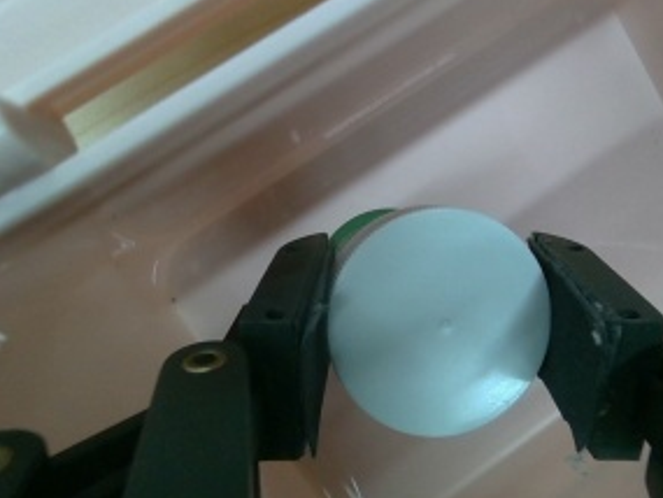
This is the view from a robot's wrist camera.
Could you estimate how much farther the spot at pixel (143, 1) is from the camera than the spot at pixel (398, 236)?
10.4 cm
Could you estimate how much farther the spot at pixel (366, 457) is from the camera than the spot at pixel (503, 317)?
12.2 cm
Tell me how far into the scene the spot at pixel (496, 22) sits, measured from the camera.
18.2 cm
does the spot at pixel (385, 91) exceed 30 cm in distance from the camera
nope
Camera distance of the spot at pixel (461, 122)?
18.7 cm
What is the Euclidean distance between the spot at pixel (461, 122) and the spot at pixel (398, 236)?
12.7 cm
